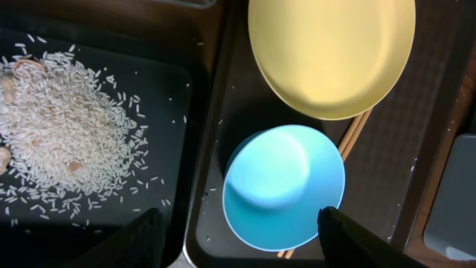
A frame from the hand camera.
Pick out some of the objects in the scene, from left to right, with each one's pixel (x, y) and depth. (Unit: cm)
white rice pile: [63, 133], 19.5 cm
black tray: [172, 88], 21.8 cm
blue bowl: [278, 180], 26.0 cm
yellow bowl: [331, 59], 25.4 cm
wooden chopstick: [352, 132], 27.8 cm
dark brown tray: [388, 168], 30.5 cm
gray plastic object: [450, 231], 31.8 cm

